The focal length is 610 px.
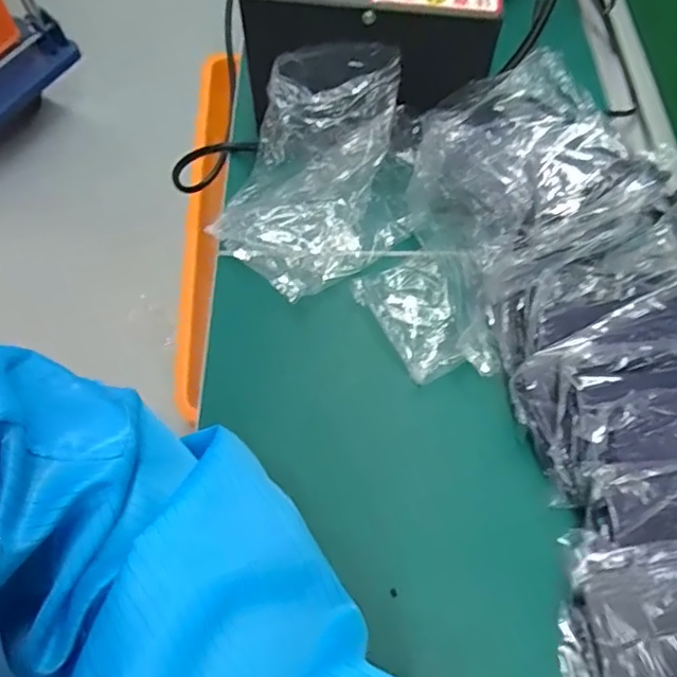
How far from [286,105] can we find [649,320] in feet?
0.851

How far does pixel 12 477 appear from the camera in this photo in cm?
24.6

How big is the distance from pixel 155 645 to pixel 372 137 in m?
0.321

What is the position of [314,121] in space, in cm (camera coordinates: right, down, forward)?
(-1.6, -14.3, 40.3)

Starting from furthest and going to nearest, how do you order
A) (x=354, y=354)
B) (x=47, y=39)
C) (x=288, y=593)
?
(x=47, y=39) > (x=354, y=354) > (x=288, y=593)

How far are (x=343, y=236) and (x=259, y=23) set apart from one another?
141 millimetres

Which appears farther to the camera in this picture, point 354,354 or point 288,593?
point 354,354

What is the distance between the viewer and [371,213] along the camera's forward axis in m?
0.415

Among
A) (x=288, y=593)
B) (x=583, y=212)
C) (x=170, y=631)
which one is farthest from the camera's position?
(x=583, y=212)

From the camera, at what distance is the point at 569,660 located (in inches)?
11.75

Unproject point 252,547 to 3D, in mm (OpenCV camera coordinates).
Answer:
(-39, 94, 277)

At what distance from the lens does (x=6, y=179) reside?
4.507 feet

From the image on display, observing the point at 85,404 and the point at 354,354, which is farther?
the point at 354,354

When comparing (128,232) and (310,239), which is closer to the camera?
(310,239)

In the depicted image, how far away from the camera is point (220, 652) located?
24.1 centimetres

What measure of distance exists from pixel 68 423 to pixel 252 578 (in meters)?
0.107

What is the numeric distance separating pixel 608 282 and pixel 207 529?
0.850ft

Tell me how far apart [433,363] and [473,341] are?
28 mm

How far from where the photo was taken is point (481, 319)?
14.84 inches

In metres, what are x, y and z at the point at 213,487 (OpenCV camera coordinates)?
(-0.057, 0.068, 0.281)

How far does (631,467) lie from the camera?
0.308 m

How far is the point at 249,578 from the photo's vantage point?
26.5 cm

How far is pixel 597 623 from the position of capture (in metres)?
0.290
